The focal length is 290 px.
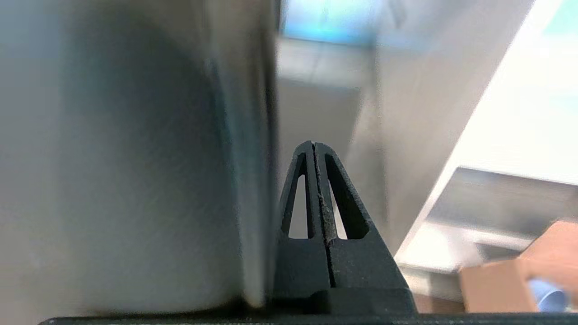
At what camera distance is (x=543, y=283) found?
61.0 cm

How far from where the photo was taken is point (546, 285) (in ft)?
1.987

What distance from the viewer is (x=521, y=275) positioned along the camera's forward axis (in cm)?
62.3

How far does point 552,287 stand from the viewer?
24.13 inches
